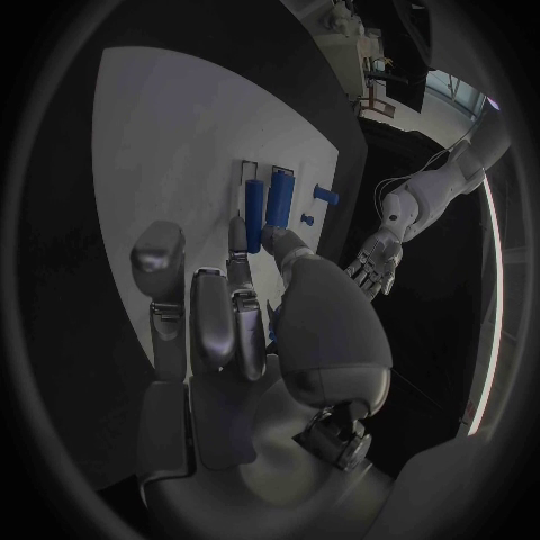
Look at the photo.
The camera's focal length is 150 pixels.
Where in the image do you see any block, and how far from the camera (in centimetres)? (280, 197), 15.5 centimeters
How far would I have to move to get from the point at (147, 299) to the point at (194, 109) in a straight line? 13.4 centimeters.
Of the point at (335, 214) and the point at (186, 222), which has the smaller depth? The point at (186, 222).
